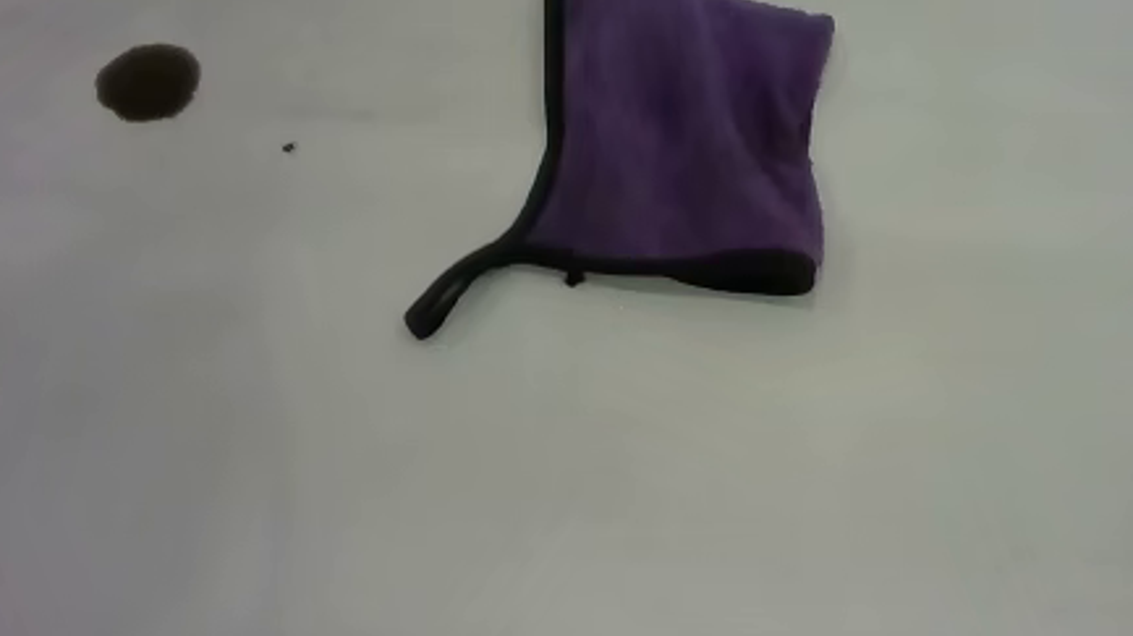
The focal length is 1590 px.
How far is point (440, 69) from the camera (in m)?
0.594
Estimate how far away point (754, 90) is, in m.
0.579
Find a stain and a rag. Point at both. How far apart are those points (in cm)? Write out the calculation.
Stain: pixel (147, 85), depth ≈ 58.5 cm
Rag: pixel (686, 134), depth ≈ 56.9 cm
Offset in the image plane ≈ 19.8 cm
Depth offset = 58.5 - 56.9 = 1.6 cm
Total distance = √(offset in the image plane² + depth offset²) = √(19.8² + 1.6²) = 19.9 cm
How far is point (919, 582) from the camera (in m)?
0.493
